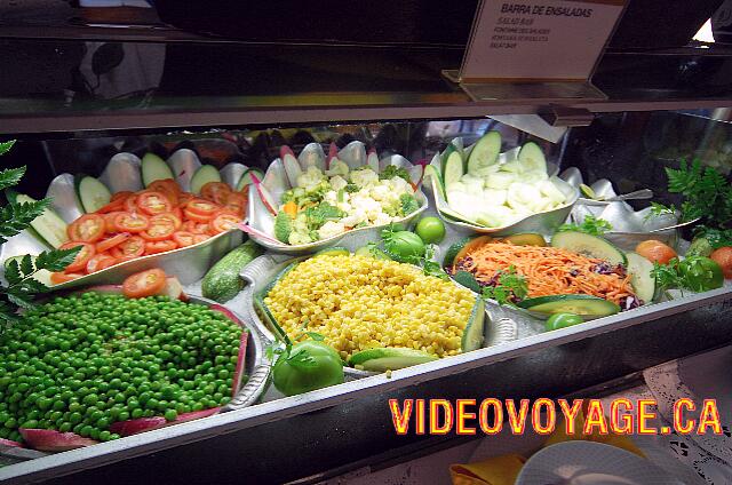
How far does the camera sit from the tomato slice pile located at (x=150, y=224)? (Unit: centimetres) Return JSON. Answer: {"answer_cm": 89.2}
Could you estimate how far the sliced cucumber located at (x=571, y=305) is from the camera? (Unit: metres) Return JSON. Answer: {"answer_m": 0.807}
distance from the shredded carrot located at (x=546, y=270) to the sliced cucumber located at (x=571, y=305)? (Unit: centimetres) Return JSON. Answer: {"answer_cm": 9.9}
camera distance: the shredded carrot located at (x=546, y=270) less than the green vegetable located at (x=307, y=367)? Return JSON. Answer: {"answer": false}
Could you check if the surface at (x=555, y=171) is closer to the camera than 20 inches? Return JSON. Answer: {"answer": false}
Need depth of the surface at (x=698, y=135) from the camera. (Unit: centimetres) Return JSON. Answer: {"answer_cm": 102.0}
